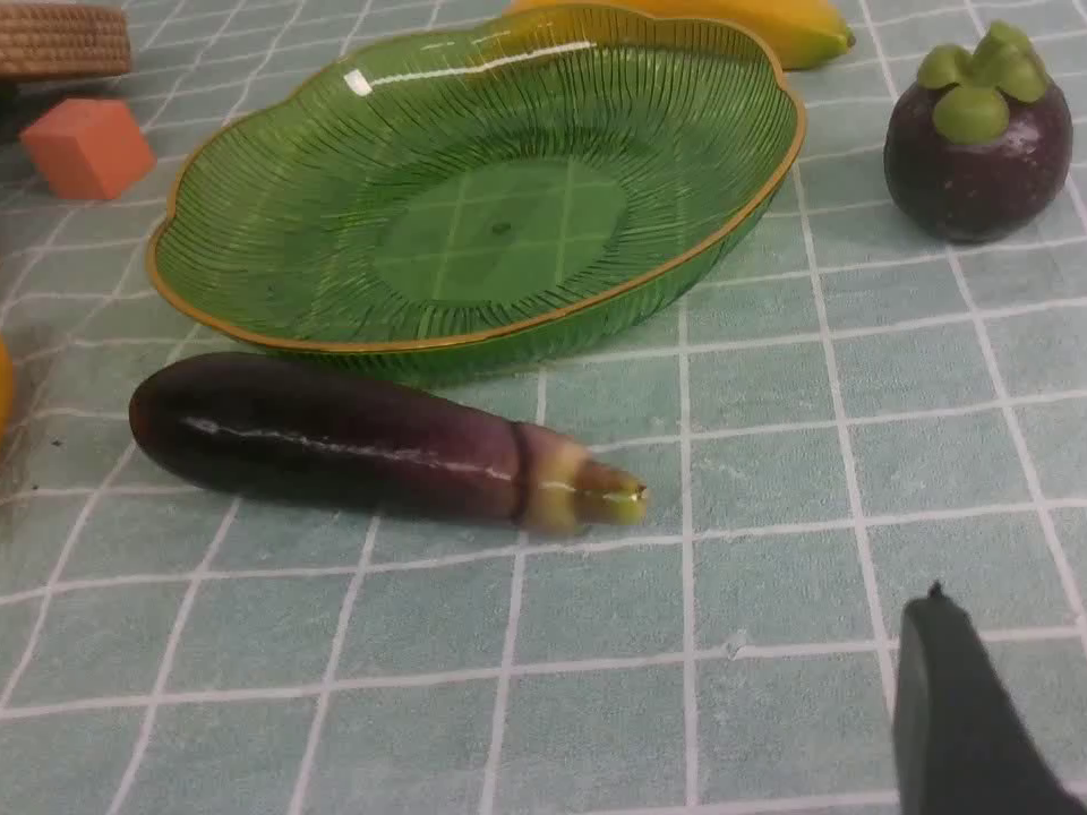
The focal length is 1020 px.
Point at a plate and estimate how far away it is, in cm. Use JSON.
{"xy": [505, 179], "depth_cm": 45.6}
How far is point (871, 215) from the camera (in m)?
0.391
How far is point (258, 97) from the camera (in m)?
0.569
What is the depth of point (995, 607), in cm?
25.7
